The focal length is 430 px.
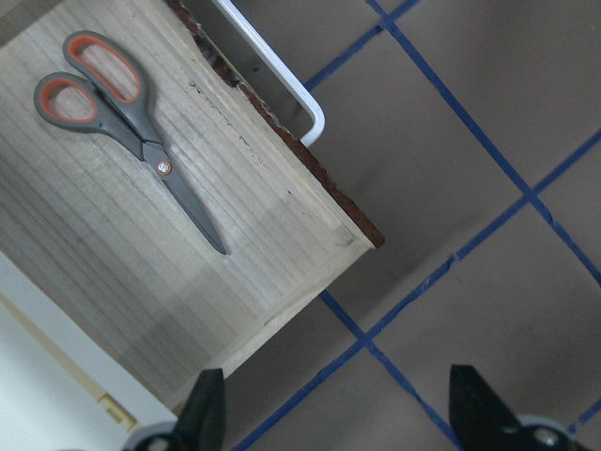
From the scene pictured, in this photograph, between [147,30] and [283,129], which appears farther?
[147,30]

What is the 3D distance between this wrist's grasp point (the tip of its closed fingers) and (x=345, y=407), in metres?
0.345

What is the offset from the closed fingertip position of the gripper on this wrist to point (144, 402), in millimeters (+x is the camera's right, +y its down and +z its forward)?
(-101, 40, 82)

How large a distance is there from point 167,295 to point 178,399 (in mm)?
77

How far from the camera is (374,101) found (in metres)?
0.458

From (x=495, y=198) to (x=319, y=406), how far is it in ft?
0.966

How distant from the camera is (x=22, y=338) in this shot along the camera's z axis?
0.207 m

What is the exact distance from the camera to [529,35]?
1.517ft

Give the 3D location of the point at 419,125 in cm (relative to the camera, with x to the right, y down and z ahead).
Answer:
(12.0, -10.3, 46.2)

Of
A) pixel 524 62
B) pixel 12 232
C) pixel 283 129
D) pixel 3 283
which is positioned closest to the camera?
pixel 3 283

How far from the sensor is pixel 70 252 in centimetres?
33.0

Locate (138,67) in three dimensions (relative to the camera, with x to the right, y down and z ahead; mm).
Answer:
(-130, -120, 335)

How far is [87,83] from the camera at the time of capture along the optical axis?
32.8 centimetres

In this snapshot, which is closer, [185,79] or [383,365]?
[185,79]

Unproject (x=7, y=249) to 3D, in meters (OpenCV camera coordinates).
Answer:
(-0.225, 0.020, 0.325)

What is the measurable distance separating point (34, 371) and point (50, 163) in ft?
0.616

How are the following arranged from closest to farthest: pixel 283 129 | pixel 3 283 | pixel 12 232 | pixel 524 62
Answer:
1. pixel 3 283
2. pixel 283 129
3. pixel 12 232
4. pixel 524 62

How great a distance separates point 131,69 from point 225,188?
115 millimetres

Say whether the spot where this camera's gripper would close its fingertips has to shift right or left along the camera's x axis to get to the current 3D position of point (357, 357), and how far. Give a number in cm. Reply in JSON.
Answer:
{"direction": "right", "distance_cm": 4.5}

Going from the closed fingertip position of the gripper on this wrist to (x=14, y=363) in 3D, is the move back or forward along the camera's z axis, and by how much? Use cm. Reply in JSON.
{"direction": "forward", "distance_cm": 3.6}

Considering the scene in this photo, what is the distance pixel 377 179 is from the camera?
462 millimetres

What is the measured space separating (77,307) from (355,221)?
8.72 inches

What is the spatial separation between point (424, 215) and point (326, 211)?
0.194 meters

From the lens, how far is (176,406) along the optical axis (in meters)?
0.299

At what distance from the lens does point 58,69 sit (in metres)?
0.332

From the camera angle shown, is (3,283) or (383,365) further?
(383,365)

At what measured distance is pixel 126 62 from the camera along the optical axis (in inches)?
13.08
